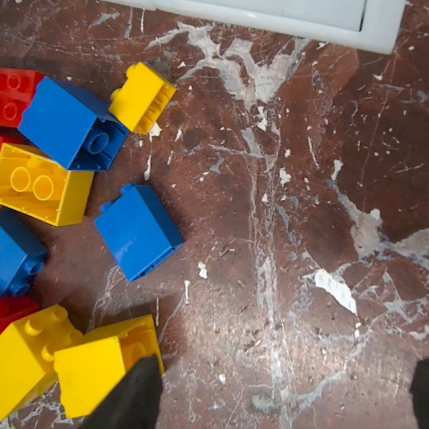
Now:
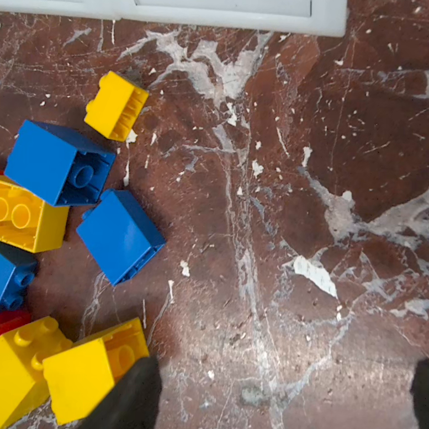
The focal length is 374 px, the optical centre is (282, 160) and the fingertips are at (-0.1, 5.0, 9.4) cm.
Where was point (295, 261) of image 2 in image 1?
[316, 274]
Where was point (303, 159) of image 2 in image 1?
[333, 172]
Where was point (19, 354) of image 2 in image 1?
[28, 342]
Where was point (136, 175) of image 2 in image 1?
[158, 171]
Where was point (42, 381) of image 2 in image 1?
[52, 372]
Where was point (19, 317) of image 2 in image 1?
[29, 307]
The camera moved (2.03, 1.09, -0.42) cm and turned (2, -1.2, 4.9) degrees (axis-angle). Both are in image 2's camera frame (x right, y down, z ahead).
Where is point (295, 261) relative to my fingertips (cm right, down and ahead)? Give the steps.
Match in image 1: (316, 274)
Lens distortion: small
Without the rotation = (316, 274) rotated by (-2, 1.2, -4.9) degrees = (335, 285)
Disparity in x = 335 - 295 = 40 px
Pixels from centre = 335 - 282 = 53 px
Depth = (focal length * move right - pixels from centre * move ahead) / disparity = (374 * 2.03 - 53 * (-0.42)) / 40 = (759.22 - (-22.26)) / 40 = 781.48 / 40 = 19.5 cm
Right of the camera: about 0.7 cm
Down from the camera: about 4.9 cm
Offset = (right, down, depth) - fingertips = (0.7, 4.9, 19.5) - (-0.1, 5.0, 9.4) = (0.8, -0.1, 10.1) cm
Between the fingers? no
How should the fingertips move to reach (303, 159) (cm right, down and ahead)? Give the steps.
Match in image 1: (333, 172)
Lens distortion: small
Without the rotation = (333, 172) rotated by (-2, 1.2, -4.9) degrees = (342, 180)
Disparity in x = 342 - 303 = 39 px
Pixels from centre = 342 - 282 = 60 px
Depth = (focal length * move right - pixels from centre * move ahead) / disparity = (374 * 2.03 - 60 * (-0.42)) / 39 = (759.22 - (-25.2)) / 39 = 784.42 / 39 = 20.1 cm
Right of the camera = (x - centre x) * depth / focal length = (303 - 282) * 20.1 / 374 = 1.1 cm
Down from the camera = (y - centre y) * depth / focal length = (159 - 160) * 20.1 / 374 = -0.1 cm
Offset = (right, down, depth) - fingertips = (1.1, -0.1, 20.1) - (-0.1, 5.0, 9.4) = (1.2, -5.1, 10.7) cm
Between the fingers? no
